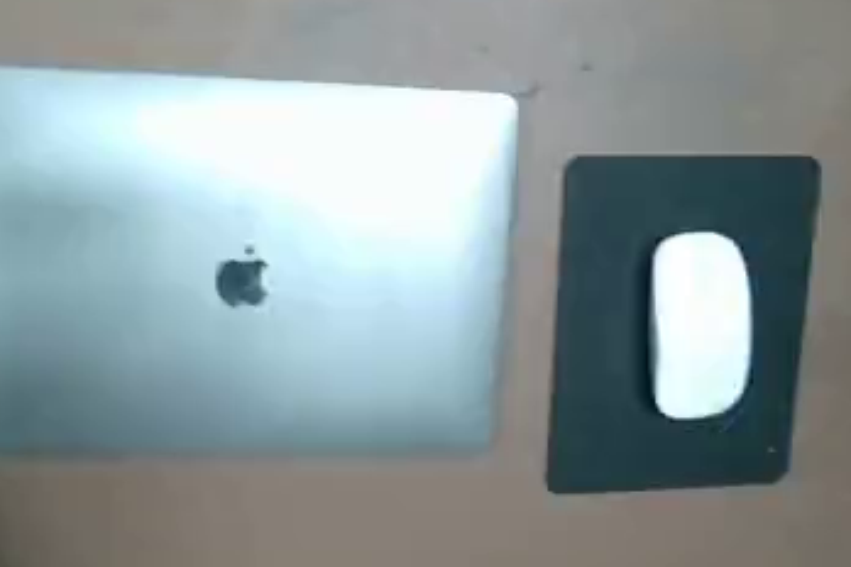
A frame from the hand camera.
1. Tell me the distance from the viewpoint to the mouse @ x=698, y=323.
54.9 cm
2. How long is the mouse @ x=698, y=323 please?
11.3 cm
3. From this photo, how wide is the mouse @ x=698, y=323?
6.0 cm
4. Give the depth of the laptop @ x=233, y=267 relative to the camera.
52.5 cm
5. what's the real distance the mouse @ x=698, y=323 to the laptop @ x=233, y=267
27.1 cm
